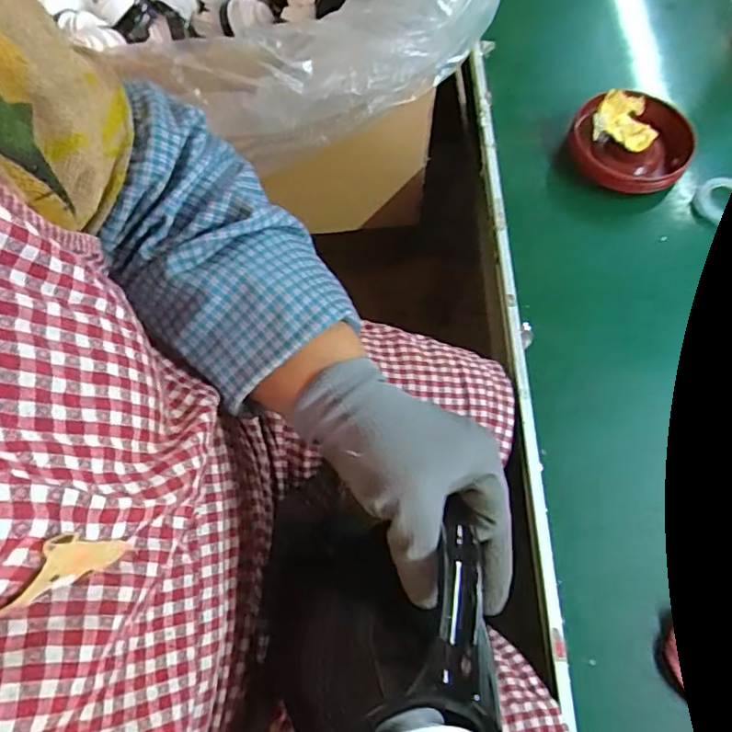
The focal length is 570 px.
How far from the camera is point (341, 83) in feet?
1.765

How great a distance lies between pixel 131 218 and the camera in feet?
0.986

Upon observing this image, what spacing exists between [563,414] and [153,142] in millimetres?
388

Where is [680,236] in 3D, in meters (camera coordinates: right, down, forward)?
(0.332, -0.136, 0.599)

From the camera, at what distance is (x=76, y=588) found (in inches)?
7.81

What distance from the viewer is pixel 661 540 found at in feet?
1.516

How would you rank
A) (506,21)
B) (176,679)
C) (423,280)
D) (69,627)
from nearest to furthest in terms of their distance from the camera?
(69,627), (176,679), (506,21), (423,280)

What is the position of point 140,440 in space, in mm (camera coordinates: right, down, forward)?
(-90, 30, 225)

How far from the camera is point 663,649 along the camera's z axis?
0.424m

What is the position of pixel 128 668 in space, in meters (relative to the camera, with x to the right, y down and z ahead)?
(-0.091, 0.116, 0.217)

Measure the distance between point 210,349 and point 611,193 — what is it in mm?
491

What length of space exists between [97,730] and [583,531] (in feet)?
1.243

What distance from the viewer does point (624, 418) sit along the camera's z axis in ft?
1.661

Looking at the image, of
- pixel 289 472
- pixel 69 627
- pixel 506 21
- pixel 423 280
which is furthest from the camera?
pixel 423 280

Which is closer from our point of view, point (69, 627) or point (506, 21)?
point (69, 627)

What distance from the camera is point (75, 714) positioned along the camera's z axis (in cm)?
18.8

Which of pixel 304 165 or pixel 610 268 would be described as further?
pixel 304 165

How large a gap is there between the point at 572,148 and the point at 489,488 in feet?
1.567

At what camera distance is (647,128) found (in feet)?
1.988

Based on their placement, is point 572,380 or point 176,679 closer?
point 176,679

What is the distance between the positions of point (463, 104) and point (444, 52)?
140 mm

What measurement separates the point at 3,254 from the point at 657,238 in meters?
0.591

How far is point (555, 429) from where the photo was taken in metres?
0.496
